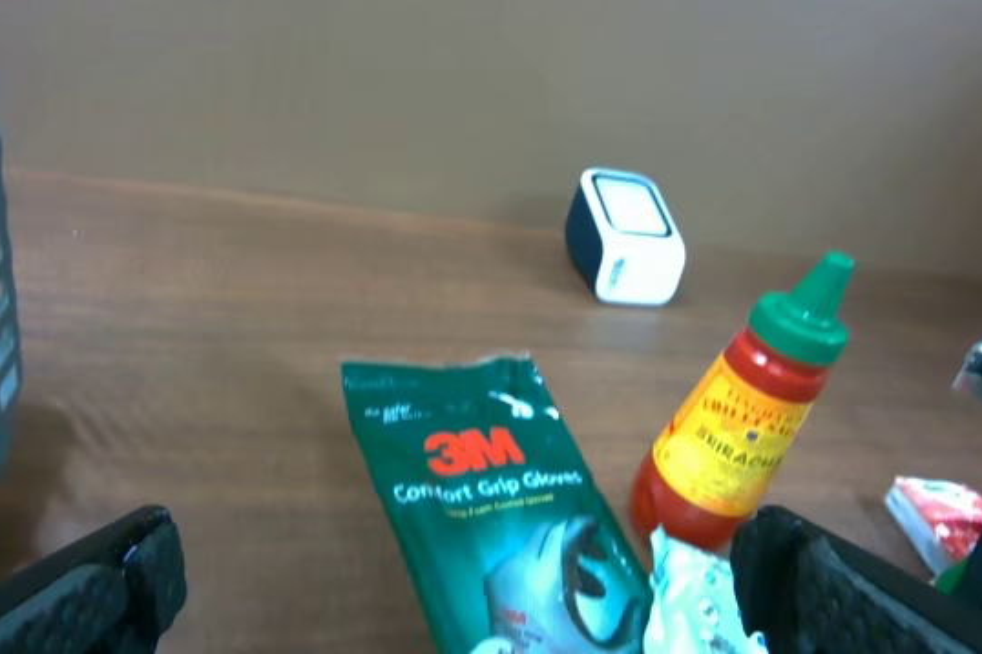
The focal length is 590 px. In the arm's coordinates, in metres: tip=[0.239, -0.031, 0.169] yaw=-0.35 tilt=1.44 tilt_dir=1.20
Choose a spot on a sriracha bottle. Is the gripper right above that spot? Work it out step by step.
Sriracha bottle: at (749, 426)
Where the gripper would land: below the picture
Error right in the picture ≈ 0.156 m
Error up in the picture ≈ 0.150 m
Picture right, in the arm's axes = (cos(yaw), sin(yaw)) = (cos(-0.35), sin(-0.35)) = (0.939, -0.343)
Picture up, in the arm's axes = (-sin(yaw), cos(yaw)) = (0.343, 0.939)
Move = error right * picture right + error up * picture up = 0.156 * (0.939, -0.343) + 0.150 * (0.343, 0.939) = (0.198, 0.087) m
Goal = tip + move = (0.239, -0.031) + (0.198, 0.087) = (0.437, 0.056) m
Length of the move = sqrt(0.198^2 + 0.087^2) = 0.216 m
Lined up (within 0.02 m)? 0.216 >= 0.02, so no
